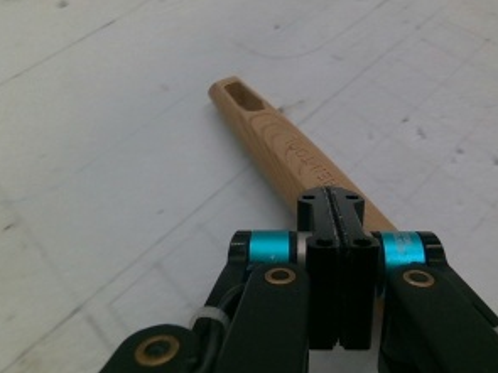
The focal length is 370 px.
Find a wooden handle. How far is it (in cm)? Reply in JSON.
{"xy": [297, 169], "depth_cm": 11.5}
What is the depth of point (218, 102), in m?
0.154
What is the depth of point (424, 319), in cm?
5.8
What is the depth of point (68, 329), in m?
0.116
